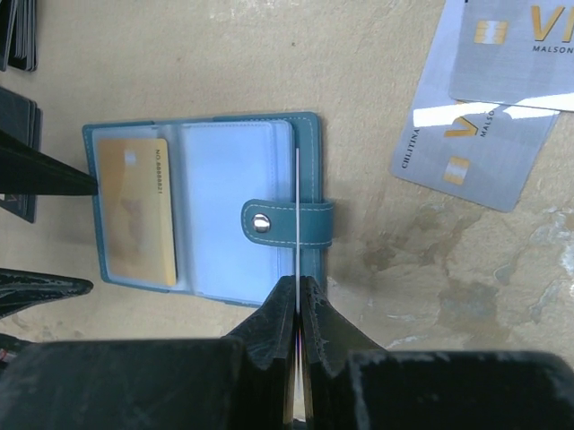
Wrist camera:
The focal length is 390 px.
[INFO] true distance the spot at pixel (103, 258) to the spot at pixel (349, 326) (millimetres): 214
[INFO] the spot at pixel (103, 258) depth value (millimetres): 259
[INFO] estimated depth of the spot at pixel (138, 76) (millimetres): 230
[INFO] viewer distance to the spot at pixel (390, 173) (millimetres): 179
[INFO] the spot at pixel (230, 286) distance from lens (millimetres): 215
[INFO] farther item, the spot at pixel (349, 326) vs the spot at pixel (199, 99): spot at pixel (199, 99)
[INFO] the spot at pixel (378, 81) z-depth (millimetres): 174
